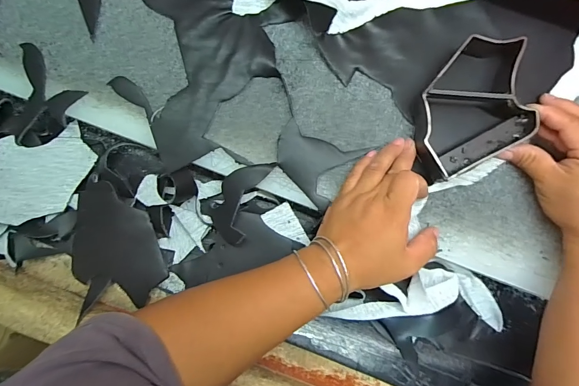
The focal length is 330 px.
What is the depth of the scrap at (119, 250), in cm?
36.9
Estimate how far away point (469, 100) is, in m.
0.32
